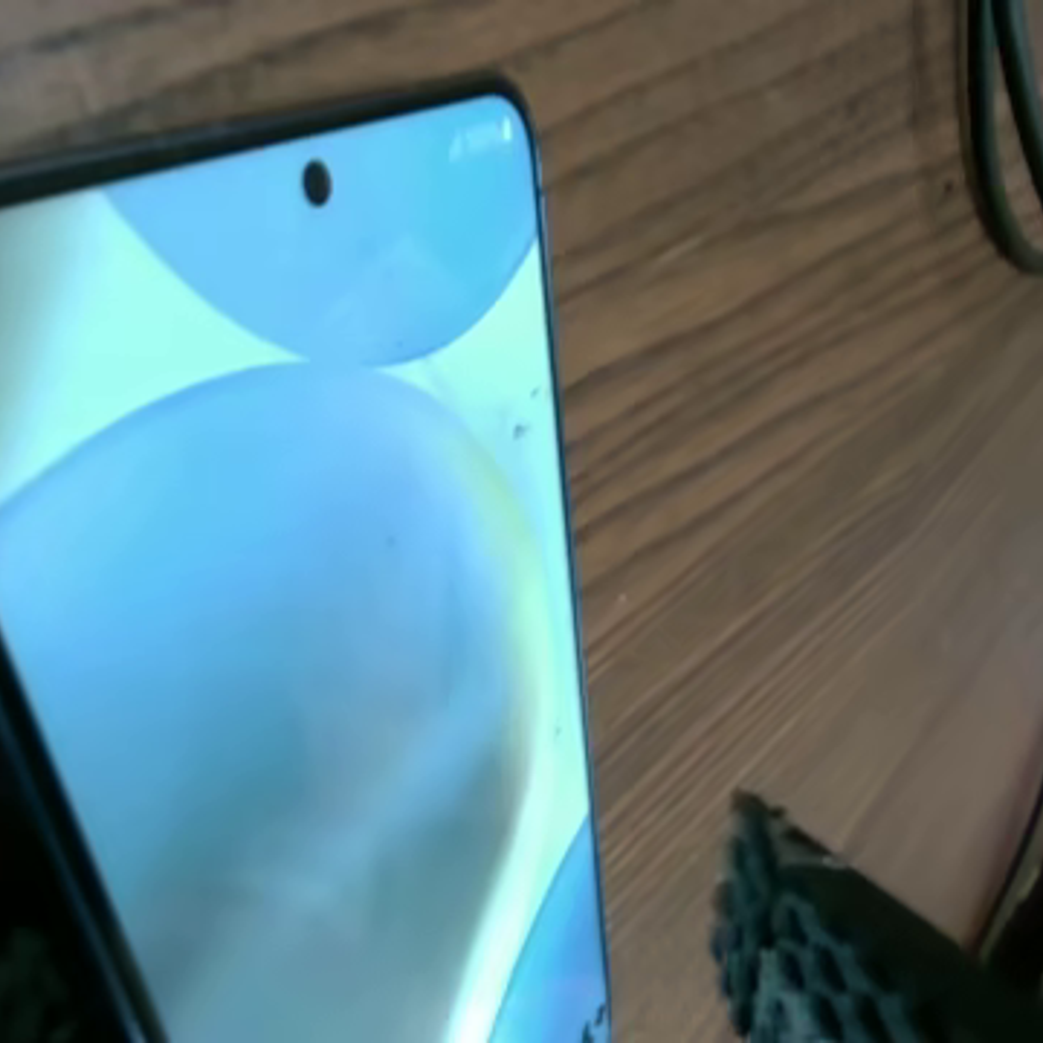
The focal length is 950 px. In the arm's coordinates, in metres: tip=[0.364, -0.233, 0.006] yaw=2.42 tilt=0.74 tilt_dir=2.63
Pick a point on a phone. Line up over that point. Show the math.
Phone: pixel (195, 334)
Spot straight below the gripper: (382, 811)
Gap right in the image ≈ -0.017 m
Gap up in the image ≈ 0.053 m
Image right, in the arm's axes = (cos(yaw), sin(yaw)) = (cos(2.42), sin(2.42)) = (-0.751, 0.661)
Image up, in the arm's axes = (-sin(yaw), cos(yaw)) = (-0.661, -0.751)
Move = gap right × image right + gap up × image up = -0.017 × (-0.751, 0.661) + 0.053 × (-0.661, -0.751) = (-0.022, -0.051) m
New position = tip + move = (0.364, -0.233) + (-0.022, -0.051) = (0.342, -0.284) m
Length of the move = √((-0.022)² + (-0.051)²) = 0.056 m
Lined up to begin with (within 0.02 m)? 0.056 ≥ 0.02, so no
